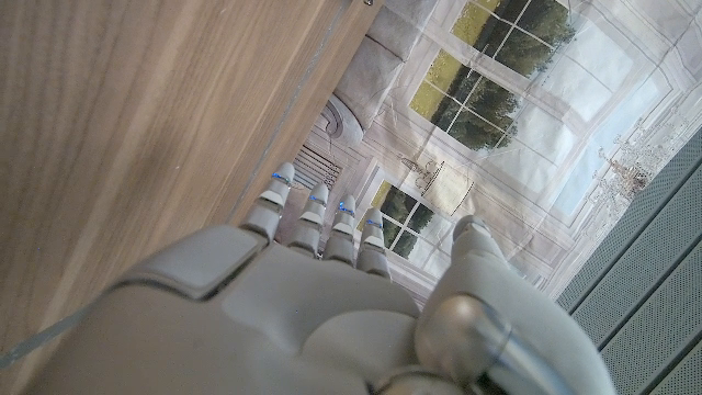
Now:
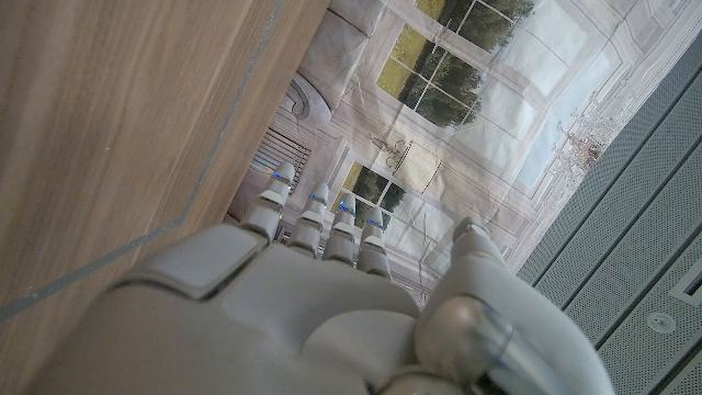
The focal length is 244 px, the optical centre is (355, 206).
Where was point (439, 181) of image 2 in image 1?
[469, 204]
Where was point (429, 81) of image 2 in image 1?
[463, 104]
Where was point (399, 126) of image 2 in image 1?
[431, 148]
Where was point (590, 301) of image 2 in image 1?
[633, 342]
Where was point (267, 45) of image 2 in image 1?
[313, 70]
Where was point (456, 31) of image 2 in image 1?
[493, 56]
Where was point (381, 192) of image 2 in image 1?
[409, 212]
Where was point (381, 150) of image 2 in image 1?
[410, 171]
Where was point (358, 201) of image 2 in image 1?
[385, 220]
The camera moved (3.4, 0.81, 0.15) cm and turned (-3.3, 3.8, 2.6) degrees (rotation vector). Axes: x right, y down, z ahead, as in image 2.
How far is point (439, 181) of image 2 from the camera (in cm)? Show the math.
Match in image 1: (469, 204)
Lens distortion: small
Without the rotation = (469, 204) rotated by (3.3, -3.8, -2.6) degrees = (450, 185)
Shift in x = 450 - 439 = 11 px
Pixels from centre = 450 - 355 = 95 px
Depth = (focal length × move right - pixels from centre × move ahead) / shift = (244 × 3.4 - 95 × 0.15) / 11 = (829.6 - 14.25) / 11 = 815.35 / 11 = 74.1 cm
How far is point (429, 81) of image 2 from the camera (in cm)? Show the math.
Match in image 1: (463, 104)
Lens distortion: small, but non-square pixels can throw off triangulation
Depth by eye ≈ 65.1 cm
